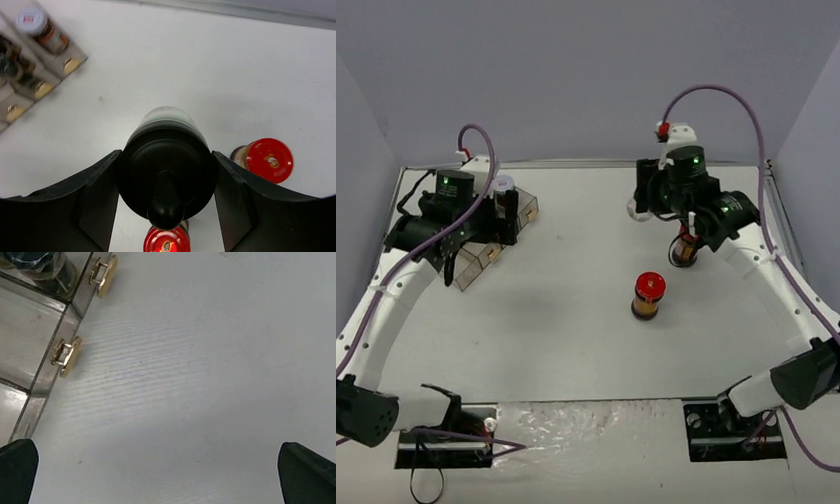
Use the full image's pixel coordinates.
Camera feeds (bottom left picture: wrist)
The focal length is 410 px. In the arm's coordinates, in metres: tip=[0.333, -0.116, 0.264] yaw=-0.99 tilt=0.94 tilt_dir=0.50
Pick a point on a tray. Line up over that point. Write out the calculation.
Tray: pixel (41, 390)
Going straight down, the gripper lands at: (141, 433)
Offset right in the image ~ -0.088 m
Offset up in the image ~ 0.037 m
Image right, in the arm's axes = (cos(yaw), sin(yaw)) = (cos(-0.99), sin(-0.99)) = (0.549, -0.836)
Image up, in the arm's axes = (-sin(yaw), cos(yaw)) = (0.836, 0.549)
Move = offset right * image right + offset up * image up = -0.088 * (0.549, -0.836) + 0.037 * (0.836, 0.549) = (-0.017, 0.094) m
Target = tip + move = (0.333, -0.116) + (-0.017, 0.094) = (0.316, -0.022) m
Length of the move = sqrt((-0.017)**2 + 0.094**2) = 0.096 m
Lined up to begin with (within 0.02 m)? 0.096 >= 0.02, so no
